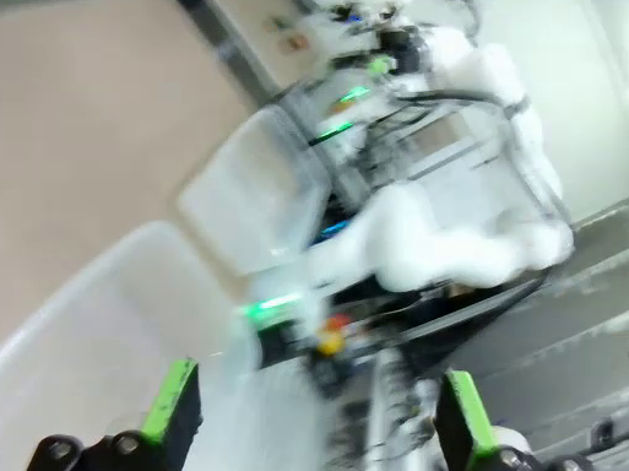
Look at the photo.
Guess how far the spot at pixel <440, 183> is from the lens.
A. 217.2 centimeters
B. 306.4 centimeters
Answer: A.
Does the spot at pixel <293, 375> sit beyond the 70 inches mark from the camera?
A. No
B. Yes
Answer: A.
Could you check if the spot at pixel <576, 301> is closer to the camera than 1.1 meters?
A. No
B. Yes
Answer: A.
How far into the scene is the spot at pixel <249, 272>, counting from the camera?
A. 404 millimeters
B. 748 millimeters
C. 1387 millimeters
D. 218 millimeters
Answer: B.
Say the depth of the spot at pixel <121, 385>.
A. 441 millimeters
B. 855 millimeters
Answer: A.
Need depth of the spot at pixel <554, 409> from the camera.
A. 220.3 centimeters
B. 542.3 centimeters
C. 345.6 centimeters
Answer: A.
